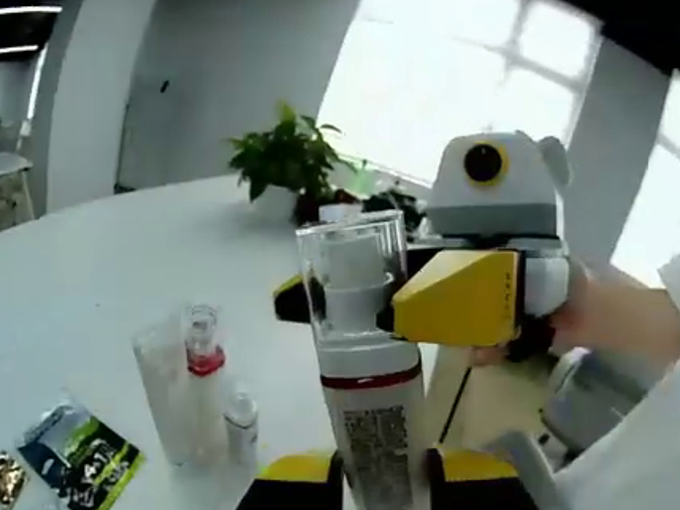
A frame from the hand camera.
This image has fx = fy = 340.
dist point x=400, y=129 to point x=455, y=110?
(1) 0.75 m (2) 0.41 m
2
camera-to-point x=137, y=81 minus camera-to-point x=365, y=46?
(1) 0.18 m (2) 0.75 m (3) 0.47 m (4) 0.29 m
3
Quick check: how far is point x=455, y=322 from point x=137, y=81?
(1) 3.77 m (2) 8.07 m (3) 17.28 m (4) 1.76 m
1
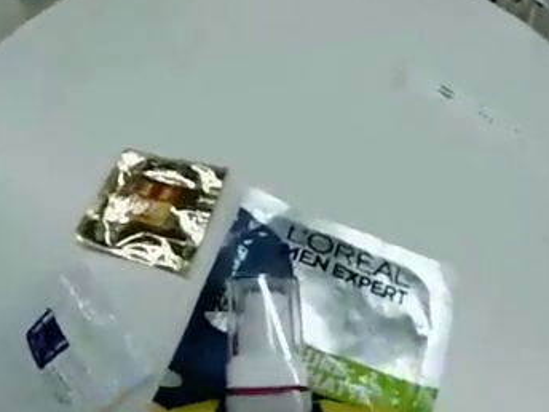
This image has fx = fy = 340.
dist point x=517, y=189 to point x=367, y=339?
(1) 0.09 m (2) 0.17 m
2
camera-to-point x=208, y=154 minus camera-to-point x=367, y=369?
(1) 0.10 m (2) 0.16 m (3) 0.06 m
3
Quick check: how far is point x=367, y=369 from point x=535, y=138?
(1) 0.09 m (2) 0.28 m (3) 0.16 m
2
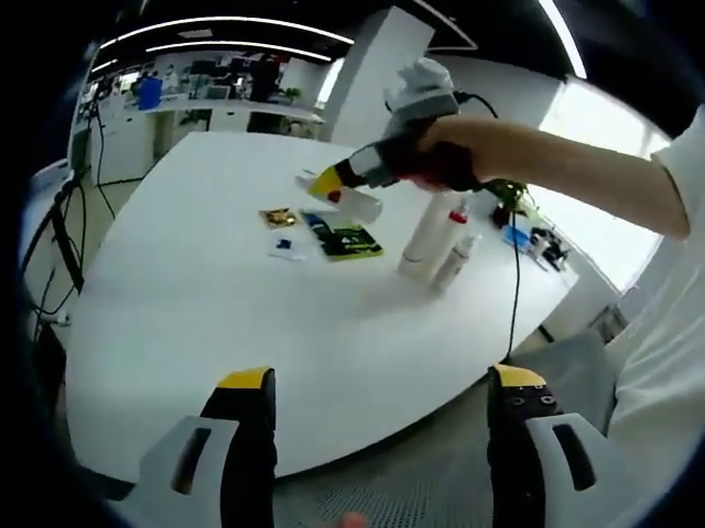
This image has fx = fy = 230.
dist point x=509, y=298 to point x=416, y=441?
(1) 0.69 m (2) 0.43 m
2
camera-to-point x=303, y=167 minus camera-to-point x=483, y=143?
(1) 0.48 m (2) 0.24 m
1
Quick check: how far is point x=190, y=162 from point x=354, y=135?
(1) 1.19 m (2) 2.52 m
2
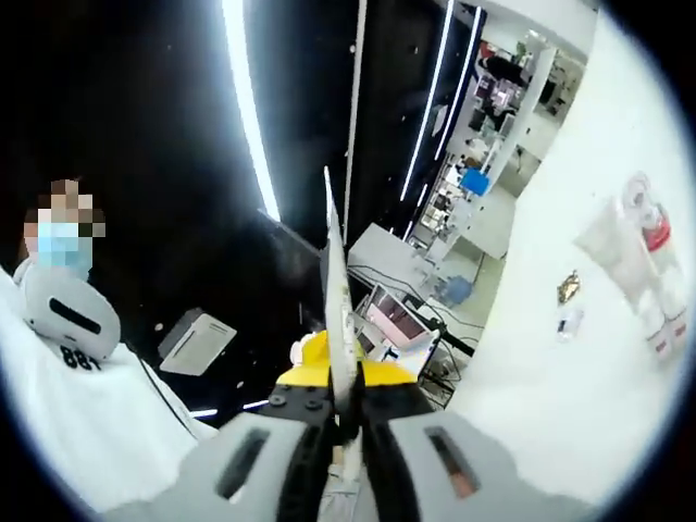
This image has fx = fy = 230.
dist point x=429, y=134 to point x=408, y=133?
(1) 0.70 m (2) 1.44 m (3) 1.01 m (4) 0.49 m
3
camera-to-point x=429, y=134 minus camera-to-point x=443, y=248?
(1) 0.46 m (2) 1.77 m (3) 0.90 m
3
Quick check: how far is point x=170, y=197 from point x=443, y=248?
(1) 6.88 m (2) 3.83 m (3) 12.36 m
2
